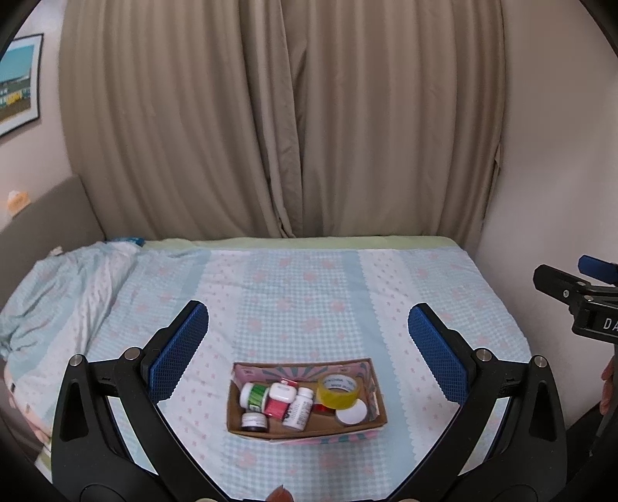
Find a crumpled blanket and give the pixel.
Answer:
(58,294)

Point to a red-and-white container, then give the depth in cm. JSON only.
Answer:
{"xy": [278, 400], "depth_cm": 43.2}

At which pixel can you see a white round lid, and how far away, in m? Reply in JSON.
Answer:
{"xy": [350, 414], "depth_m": 0.395}

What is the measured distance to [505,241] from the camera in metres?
0.81

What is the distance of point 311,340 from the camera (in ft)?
2.00

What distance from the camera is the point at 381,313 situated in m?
0.68

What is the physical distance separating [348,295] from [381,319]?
136mm

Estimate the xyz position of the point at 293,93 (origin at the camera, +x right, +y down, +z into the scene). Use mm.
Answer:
(-61, -549, 756)

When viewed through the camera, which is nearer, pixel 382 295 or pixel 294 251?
pixel 382 295

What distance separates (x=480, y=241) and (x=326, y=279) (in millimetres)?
859

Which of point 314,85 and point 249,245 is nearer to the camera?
point 314,85

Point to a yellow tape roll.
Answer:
[339,390]

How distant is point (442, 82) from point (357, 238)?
0.76 m

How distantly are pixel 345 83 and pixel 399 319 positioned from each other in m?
0.81

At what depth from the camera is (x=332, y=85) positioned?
2.381 ft

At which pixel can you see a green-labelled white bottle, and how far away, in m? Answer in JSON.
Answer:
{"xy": [254, 395], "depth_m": 0.435}

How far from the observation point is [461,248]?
1058mm

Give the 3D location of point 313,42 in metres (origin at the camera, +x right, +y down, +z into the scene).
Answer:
(0.012, -0.682, 0.602)

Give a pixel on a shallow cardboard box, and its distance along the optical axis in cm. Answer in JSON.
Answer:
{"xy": [374, 390], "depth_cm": 39.4}

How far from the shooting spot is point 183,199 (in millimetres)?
947

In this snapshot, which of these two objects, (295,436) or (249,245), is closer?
(295,436)

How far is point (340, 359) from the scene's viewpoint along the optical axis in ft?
1.83

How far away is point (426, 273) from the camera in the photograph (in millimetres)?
832
